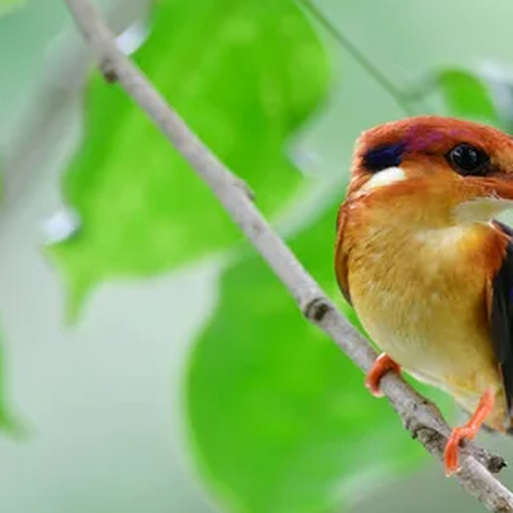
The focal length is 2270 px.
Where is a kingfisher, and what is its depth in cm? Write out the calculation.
Position in the image: (453, 260)
Opposite edges: (439, 117), (457, 468)
Span in pixels = √((457 − 439)² + (468 − 117)²) = 351 px
Physical span ≈ 7.1 cm
Distance from the camera = focal length × physical span / span in pixels = 2270 × 7.1 / 351 = 45.9 cm
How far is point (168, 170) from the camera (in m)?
0.54
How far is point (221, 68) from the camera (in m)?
0.54
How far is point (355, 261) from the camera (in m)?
0.46
